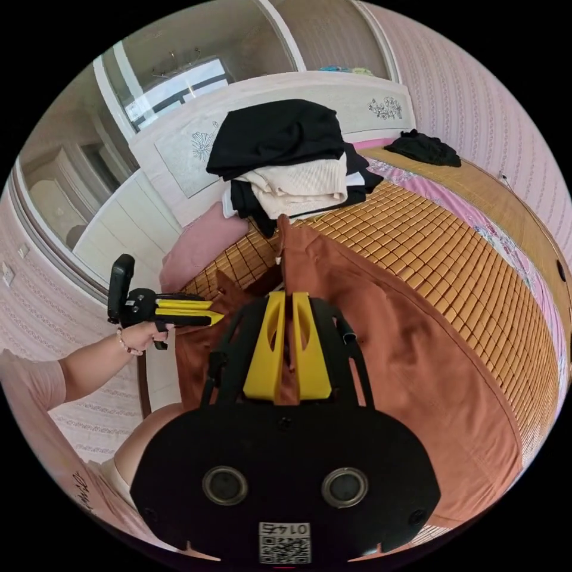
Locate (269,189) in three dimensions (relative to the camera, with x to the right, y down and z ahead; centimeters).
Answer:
(-2.5, -18.6, 27.3)

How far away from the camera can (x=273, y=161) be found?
9.40 inches

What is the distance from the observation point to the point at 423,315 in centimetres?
18.3

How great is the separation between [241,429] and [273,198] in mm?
327

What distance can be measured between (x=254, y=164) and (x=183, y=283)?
0.350m

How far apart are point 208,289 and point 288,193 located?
27.1 centimetres

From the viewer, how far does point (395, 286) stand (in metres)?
0.222

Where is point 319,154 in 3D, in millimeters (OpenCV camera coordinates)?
(61, -234, 225)

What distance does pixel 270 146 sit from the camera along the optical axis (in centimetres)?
22.1

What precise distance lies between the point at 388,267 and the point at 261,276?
24.1 cm

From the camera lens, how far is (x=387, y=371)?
176 mm

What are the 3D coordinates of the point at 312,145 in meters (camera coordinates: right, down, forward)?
(0.048, -0.240, 0.210)

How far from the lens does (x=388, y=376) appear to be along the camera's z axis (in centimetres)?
17.2

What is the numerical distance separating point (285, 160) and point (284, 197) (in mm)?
69

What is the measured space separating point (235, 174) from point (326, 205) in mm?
193

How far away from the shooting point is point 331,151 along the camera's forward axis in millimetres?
219

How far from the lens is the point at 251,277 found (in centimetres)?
34.6

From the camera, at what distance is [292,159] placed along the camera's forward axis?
23.7 cm
